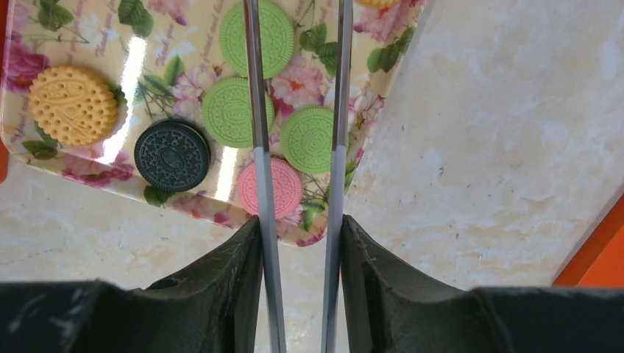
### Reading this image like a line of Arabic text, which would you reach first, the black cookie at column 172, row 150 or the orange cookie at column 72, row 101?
the black cookie

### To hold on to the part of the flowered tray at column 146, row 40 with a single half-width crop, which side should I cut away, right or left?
right

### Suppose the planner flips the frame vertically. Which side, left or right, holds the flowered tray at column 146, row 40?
left

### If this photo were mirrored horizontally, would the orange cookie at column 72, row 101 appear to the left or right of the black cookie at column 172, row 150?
right

